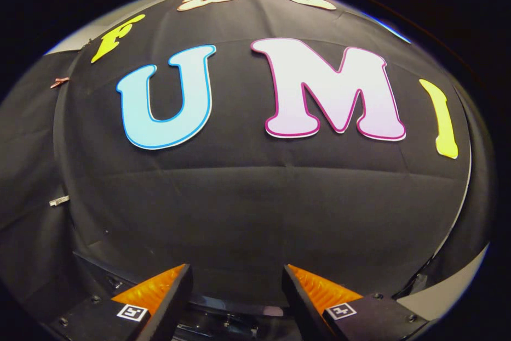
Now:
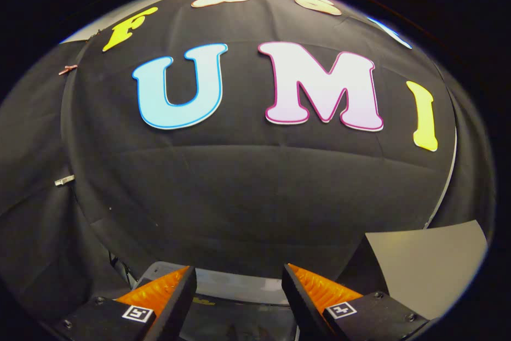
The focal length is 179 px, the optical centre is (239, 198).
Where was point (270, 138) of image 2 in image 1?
[273, 157]
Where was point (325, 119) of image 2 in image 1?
[339, 129]
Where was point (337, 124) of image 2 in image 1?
[353, 135]
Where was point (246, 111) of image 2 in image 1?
[242, 124]
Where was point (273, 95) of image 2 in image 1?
[273, 102]
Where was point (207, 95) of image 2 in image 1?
[194, 106]
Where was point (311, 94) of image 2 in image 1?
[320, 97]
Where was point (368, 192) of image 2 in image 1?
[389, 215]
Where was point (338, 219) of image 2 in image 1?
[355, 247]
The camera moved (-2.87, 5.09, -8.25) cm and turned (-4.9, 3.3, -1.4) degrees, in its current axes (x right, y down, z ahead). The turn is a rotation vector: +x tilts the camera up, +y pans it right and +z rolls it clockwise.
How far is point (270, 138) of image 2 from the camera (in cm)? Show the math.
In image 1: (273, 157)
Lens distortion: too large to triangulate
Depth by eye: about 44.4 cm
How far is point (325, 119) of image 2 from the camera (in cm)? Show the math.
In image 1: (339, 129)
Lens distortion: too large to triangulate
Depth by eye: about 38.9 cm
